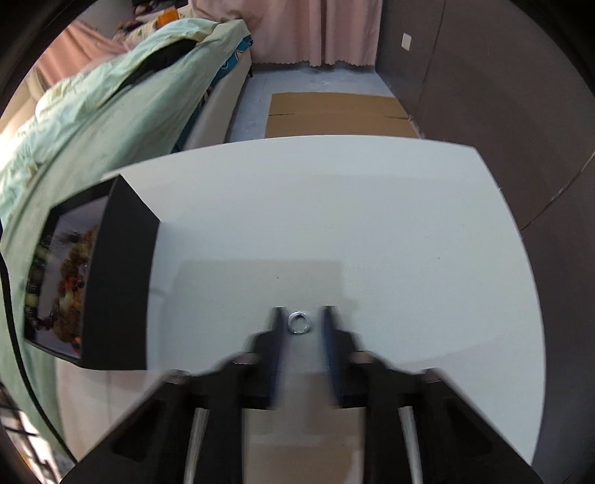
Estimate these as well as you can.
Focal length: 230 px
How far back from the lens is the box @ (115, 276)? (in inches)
It's about 4.1 inches away.
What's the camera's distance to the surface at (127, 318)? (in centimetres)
Maybe 11.0 centimetres.
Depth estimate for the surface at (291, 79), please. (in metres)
Approximately 1.064 metres.
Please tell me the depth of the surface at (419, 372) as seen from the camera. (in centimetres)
Roughly 10.9 centimetres.
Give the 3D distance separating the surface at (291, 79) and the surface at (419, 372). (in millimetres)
About 1472 millimetres, straight-line.
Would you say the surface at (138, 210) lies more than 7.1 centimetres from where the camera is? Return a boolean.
True
